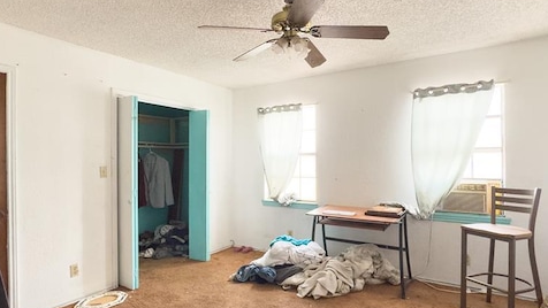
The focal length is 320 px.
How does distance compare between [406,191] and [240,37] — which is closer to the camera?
[240,37]

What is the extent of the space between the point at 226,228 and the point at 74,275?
2051 millimetres

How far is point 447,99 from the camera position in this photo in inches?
125

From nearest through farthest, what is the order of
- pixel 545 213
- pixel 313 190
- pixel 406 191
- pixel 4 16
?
pixel 4 16 < pixel 545 213 < pixel 406 191 < pixel 313 190

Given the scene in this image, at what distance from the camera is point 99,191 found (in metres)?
2.92

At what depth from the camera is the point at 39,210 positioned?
8.16ft

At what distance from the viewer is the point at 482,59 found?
3076mm

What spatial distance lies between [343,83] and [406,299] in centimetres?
240

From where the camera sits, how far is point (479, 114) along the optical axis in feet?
9.85

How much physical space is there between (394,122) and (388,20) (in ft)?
4.24

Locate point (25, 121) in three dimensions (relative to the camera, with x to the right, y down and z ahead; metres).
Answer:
(-1.95, -0.25, 2.45)

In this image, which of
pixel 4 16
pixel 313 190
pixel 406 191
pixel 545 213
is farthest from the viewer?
pixel 313 190

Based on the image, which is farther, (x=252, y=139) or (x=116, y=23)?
(x=252, y=139)

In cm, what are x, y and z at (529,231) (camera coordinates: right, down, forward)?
(188, 58, 235)

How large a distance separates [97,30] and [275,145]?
233cm

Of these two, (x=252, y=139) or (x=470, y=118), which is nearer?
(x=470, y=118)

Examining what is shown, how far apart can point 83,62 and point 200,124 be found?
1408 mm

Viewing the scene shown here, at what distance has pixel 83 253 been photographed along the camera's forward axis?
277 centimetres

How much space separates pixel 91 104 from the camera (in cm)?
290

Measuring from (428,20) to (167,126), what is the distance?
3.81 m

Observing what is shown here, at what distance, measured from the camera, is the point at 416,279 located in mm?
3241

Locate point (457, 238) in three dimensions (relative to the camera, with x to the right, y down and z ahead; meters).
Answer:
(1.80, 0.84, 3.10)

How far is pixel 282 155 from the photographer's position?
161 inches
